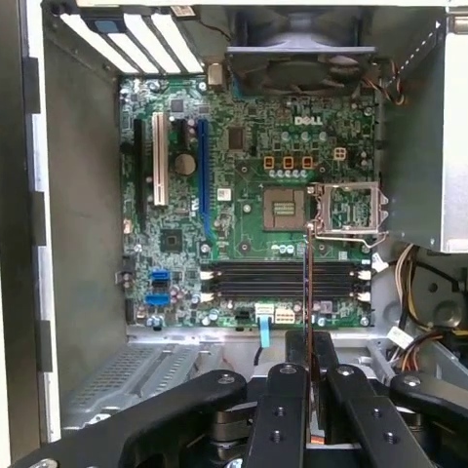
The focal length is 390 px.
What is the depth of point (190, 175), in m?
0.372
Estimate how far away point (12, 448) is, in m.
0.227
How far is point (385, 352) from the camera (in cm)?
38.6
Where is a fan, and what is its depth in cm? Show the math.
Pixel: (295, 53)
Endpoints: (228, 49), (373, 53)
Apparent size = sqrt((373 - 228)^2 + (53 - 49)^2) = 145 px
Actual size: about 8.6 cm
Distance from the camera = focal length * actual size / apparent size = 390 * 8.6 / 145 = 23.1 cm
